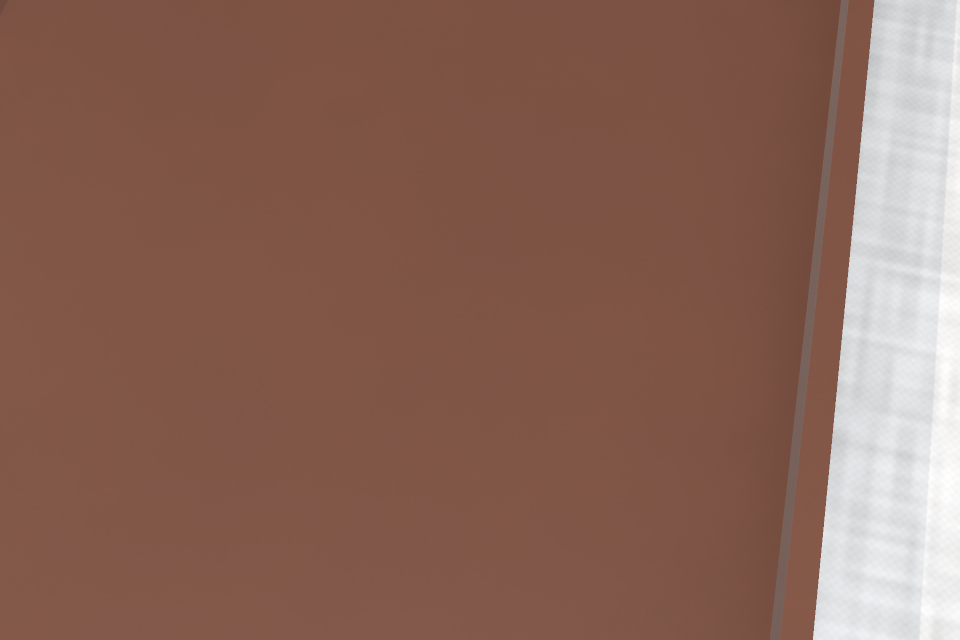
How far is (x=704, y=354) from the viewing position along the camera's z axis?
41.1cm

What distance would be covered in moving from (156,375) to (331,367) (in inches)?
1.58

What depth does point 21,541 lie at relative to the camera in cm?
37.5

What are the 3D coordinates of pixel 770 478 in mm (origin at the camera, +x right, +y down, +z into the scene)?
(66, 36, 393)

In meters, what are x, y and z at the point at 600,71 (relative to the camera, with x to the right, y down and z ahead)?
(0.032, -0.066, 0.460)

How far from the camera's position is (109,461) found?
1.270 ft

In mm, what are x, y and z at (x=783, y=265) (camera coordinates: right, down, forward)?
(74, -13, 427)

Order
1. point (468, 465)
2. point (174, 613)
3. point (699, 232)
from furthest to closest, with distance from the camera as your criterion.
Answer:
point (699, 232), point (468, 465), point (174, 613)

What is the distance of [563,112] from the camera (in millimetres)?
451

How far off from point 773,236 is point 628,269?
3.8cm

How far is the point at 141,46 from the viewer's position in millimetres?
457

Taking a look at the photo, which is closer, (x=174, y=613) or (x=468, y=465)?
(x=174, y=613)

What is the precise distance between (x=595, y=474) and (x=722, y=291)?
0.200 feet

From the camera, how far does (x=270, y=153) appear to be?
0.439 metres

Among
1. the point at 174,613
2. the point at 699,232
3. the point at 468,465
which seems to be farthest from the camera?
the point at 699,232

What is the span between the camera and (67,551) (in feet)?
1.228

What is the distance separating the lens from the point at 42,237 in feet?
1.379

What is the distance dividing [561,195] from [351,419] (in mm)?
83

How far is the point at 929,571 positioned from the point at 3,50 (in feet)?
0.871

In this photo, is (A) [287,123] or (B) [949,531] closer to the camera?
(B) [949,531]

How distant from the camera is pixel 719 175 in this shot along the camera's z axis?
0.442m

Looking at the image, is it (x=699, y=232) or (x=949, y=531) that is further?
(x=699, y=232)

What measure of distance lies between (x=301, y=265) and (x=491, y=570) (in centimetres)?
9.2
